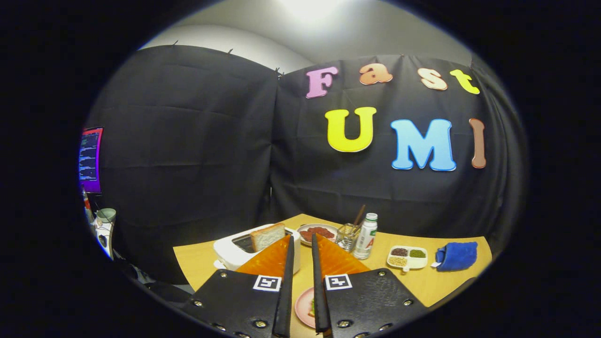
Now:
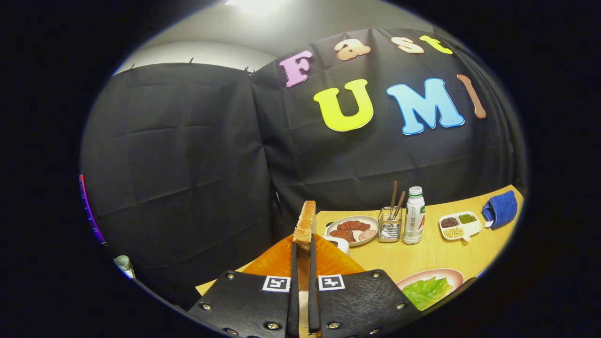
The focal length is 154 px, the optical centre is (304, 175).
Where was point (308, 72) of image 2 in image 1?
[328, 88]
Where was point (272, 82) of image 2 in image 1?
[295, 89]
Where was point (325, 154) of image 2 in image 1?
[319, 166]
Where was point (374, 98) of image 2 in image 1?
[378, 128]
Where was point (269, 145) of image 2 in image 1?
[276, 146]
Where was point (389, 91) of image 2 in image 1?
[393, 124]
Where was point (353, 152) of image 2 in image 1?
[343, 170]
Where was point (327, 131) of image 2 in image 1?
[327, 147]
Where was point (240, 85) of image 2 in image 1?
[267, 84]
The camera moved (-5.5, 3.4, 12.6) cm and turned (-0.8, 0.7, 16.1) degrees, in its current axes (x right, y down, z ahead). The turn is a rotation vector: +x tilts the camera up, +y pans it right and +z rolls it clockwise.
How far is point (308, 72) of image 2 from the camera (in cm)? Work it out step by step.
Match in image 1: (328, 88)
Lens distortion: too large to triangulate
Depth ≈ 83.2 cm
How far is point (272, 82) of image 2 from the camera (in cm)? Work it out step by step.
Match in image 1: (295, 89)
Lens distortion: too large to triangulate
Depth ≈ 98.3 cm
